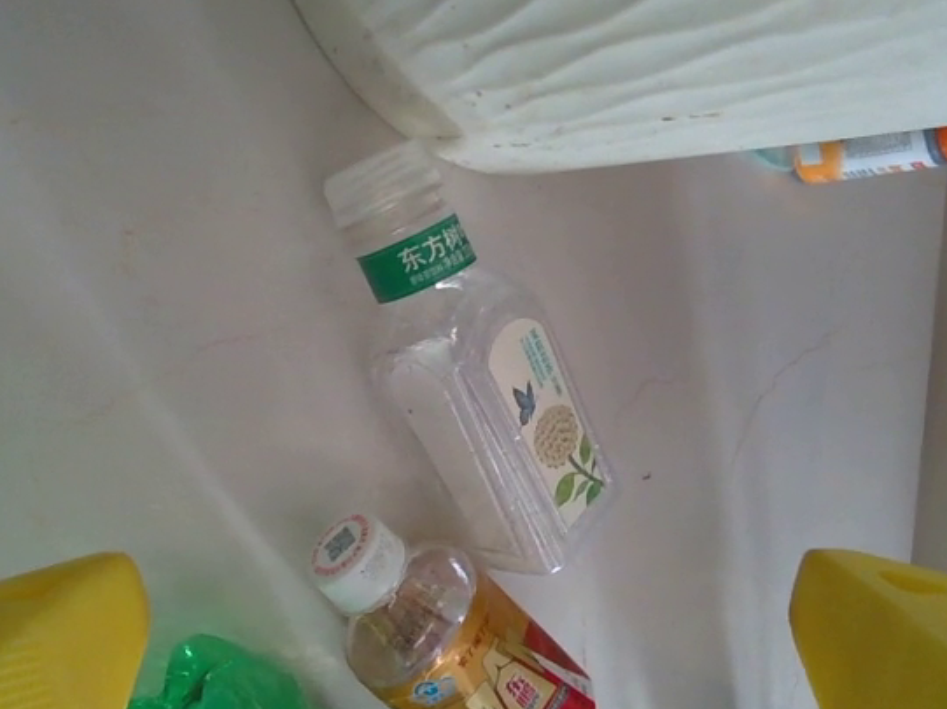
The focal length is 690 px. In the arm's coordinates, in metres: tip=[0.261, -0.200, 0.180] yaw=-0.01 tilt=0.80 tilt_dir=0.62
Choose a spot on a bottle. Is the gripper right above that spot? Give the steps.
Bottle: pixel (468, 366)
Going straight down, the gripper lands at: (144, 440)
Gap right in the image ≈ 0.093 m
Gap up in the image ≈ 0.021 m
Image right, in the arm's axes = (cos(yaw), sin(yaw)) = (cos(-0.01), sin(-0.01)) = (1.000, -0.010)
Image up, in the arm's axes = (-sin(yaw), cos(yaw)) = (0.010, 1.000)
Move = gap right · image right + gap up · image up = 0.093 · (1.000, -0.010) + 0.021 · (0.010, 1.000) = (0.093, 0.020) m
Target = tip + move = (0.261, -0.200) + (0.093, 0.020) = (0.354, -0.180) m
Length of the move = √(0.093² + 0.020²) = 0.095 m
Lined up (within 0.02 m)? 0.095 ≥ 0.02, so no
